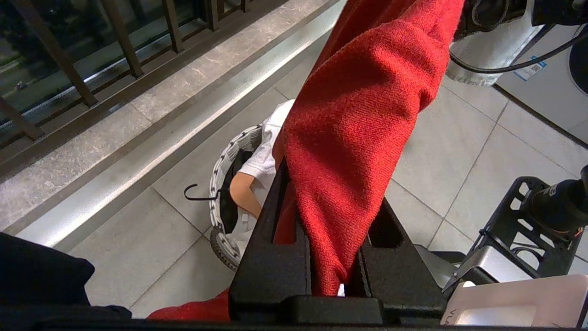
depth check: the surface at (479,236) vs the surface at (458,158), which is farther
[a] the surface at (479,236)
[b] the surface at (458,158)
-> [b] the surface at (458,158)
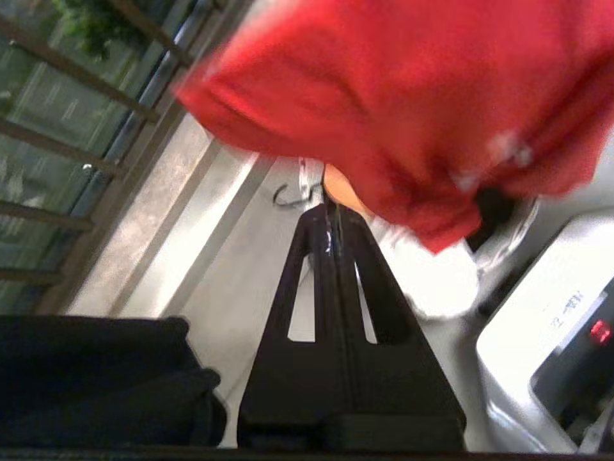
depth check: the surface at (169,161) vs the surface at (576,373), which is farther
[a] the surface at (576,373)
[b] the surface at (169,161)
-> [b] the surface at (169,161)
